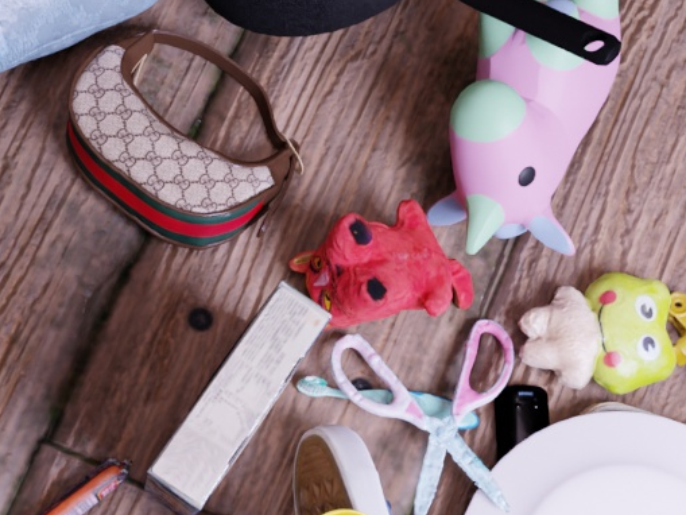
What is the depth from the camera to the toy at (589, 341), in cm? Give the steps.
Opposite edges: (520, 356), (678, 356)
Physical size parallel to the image plane: about 11.7 cm
Apparent size = 678 - 520 = 158 px
Focal length: about 1240 px
Depth = focal length * physical size / apparent size = 1240 * 11.7 / 158 = 91.8 cm
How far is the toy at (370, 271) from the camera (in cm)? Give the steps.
Opposite edges: (312, 300), (462, 264)
Physical size parallel to the image plane: about 11.1 cm
Apparent size = sqrt((462 - 312)^2 + (300 - 264)^2) = 154 px
Depth = focal length * physical size / apparent size = 1240 * 11.1 / 154 = 89.4 cm
